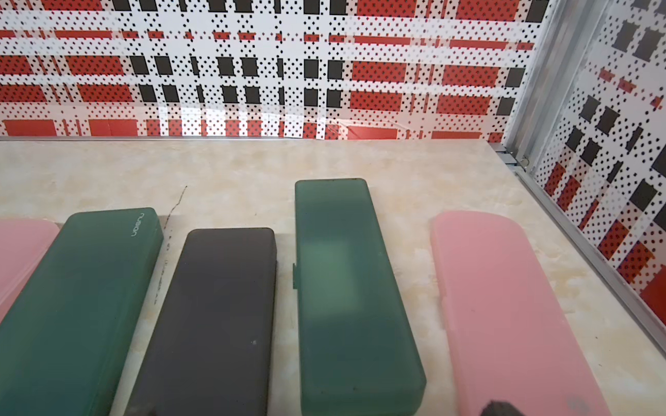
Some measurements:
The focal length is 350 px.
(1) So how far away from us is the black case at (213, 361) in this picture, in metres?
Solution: 0.188 metres from the camera.
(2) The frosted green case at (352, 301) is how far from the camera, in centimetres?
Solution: The depth is 22.7 centimetres.
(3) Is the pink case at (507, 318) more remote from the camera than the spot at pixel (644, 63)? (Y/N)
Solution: N
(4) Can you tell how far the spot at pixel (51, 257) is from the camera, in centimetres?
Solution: It's 24.6 centimetres away.
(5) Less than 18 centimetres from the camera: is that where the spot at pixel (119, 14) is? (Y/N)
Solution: N
